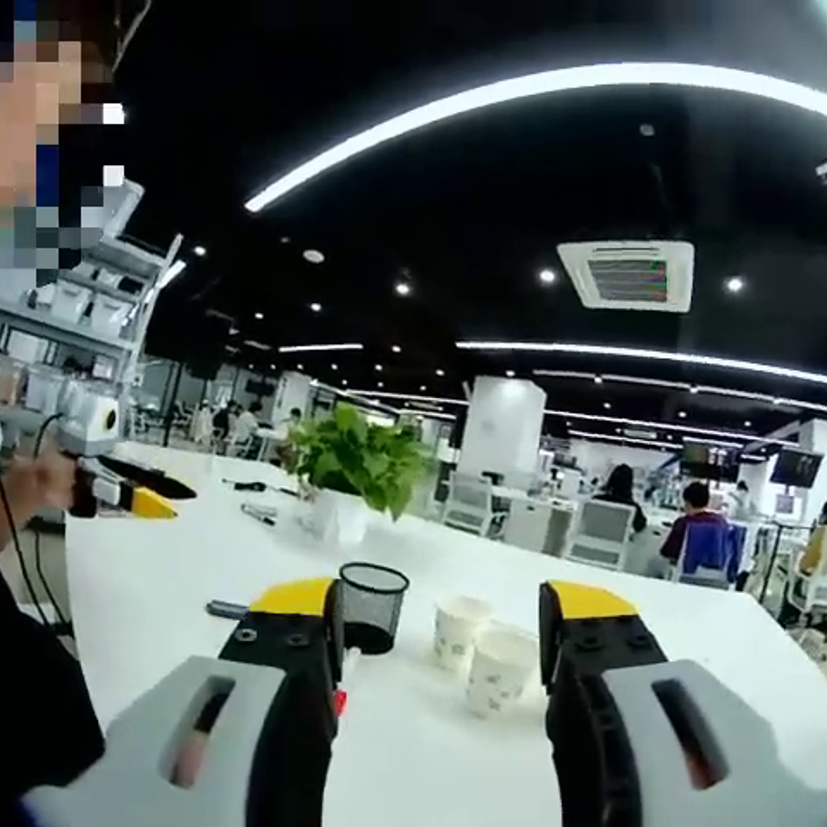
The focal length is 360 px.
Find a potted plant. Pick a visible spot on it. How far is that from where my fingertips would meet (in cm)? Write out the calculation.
Where the fingertips would meet: pixel (457, 568), depth ≈ 12.8 cm
Potted plant: pixel (357, 466), depth ≈ 81.2 cm
Forward = object depth - fingertip depth = 81.2 - 12.8 = 68.4 cm
Right of the fingertips ≈ -17.0 cm
Down from the fingertips ≈ 4.9 cm
Straight-line distance = √(forward² + right² + down²) = √(68.4² + (-17.0)² + 4.9²) = 70.7 cm
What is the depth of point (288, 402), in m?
5.072
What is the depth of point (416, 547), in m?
0.977
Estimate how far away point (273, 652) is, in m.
0.062
